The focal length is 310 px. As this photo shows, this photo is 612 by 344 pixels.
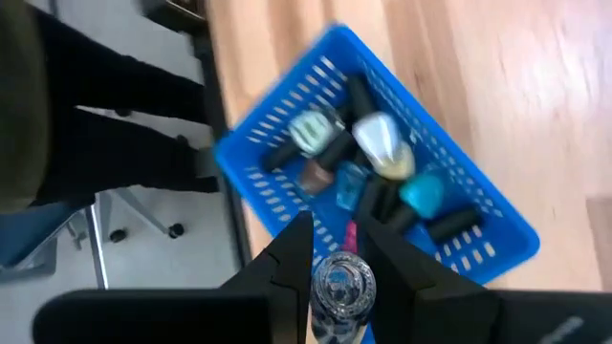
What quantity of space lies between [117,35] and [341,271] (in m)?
1.695

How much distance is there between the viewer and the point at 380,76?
16.9 cm

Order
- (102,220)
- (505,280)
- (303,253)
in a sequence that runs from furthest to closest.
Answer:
(102,220) > (505,280) > (303,253)

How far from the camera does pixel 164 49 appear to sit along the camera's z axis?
127.2 cm

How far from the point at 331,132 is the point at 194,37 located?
163mm

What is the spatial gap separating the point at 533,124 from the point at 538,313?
0.192 metres

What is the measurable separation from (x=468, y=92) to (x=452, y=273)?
16.8cm

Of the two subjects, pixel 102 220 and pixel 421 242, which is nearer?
pixel 421 242

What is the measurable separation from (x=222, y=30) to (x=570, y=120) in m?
0.263

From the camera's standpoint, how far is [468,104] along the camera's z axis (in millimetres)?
197

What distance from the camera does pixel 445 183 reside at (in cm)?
19.9

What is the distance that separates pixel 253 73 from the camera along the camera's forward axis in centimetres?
25.9

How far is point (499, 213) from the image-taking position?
6.12 inches

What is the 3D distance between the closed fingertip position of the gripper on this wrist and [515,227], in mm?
98

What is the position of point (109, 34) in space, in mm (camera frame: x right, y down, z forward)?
(-903, -637, 1405)

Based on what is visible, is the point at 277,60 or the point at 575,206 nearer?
the point at 575,206

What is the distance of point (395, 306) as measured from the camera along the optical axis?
0.068 meters

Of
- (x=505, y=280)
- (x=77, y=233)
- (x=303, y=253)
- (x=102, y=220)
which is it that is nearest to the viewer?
(x=303, y=253)

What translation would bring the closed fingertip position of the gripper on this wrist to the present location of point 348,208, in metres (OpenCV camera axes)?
(0.021, 0.008, 0.117)

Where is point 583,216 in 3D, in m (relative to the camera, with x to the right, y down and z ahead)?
(0.162, 0.025, 0.177)

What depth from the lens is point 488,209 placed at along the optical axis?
168 mm

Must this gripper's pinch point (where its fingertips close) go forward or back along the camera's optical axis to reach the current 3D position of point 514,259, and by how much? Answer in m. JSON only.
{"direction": "forward", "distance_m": 0.034}

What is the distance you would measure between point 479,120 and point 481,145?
1.6 cm

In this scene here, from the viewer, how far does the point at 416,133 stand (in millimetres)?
190

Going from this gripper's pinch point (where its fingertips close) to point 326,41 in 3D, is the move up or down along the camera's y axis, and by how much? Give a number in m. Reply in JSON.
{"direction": "up", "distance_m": 0.093}

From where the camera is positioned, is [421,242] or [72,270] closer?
[421,242]

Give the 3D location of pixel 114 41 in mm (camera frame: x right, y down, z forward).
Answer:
(-875, -602, 1396)
